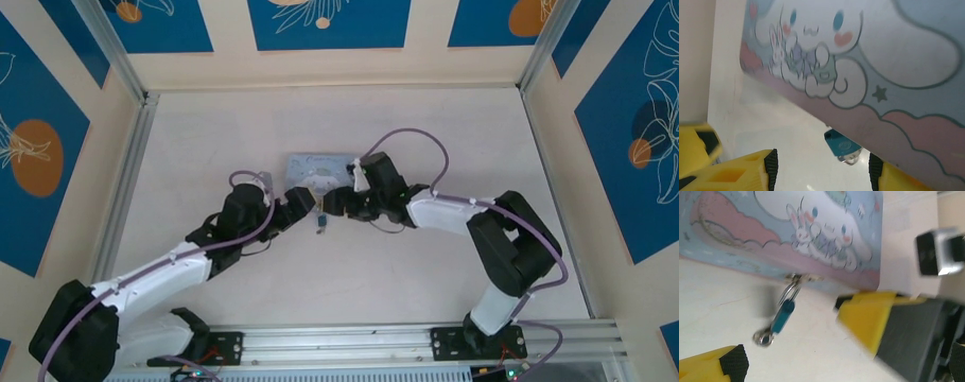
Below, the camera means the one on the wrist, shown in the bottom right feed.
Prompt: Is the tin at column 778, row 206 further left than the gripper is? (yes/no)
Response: yes

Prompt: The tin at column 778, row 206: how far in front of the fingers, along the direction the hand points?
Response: 7.8 centimeters.

